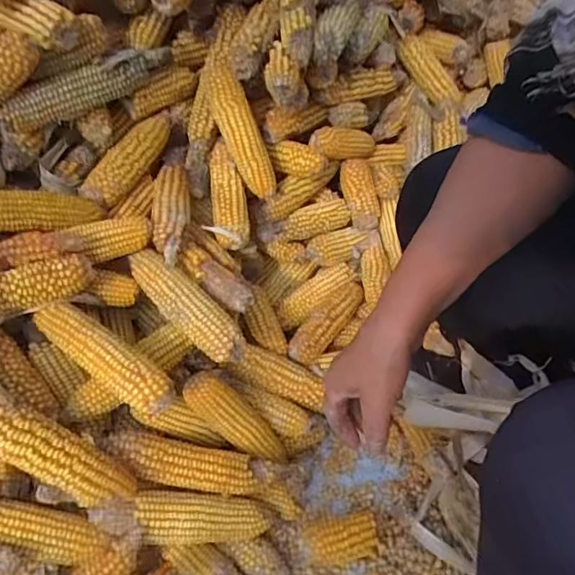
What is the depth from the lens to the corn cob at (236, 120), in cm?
69.7
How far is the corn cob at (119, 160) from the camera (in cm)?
67.3
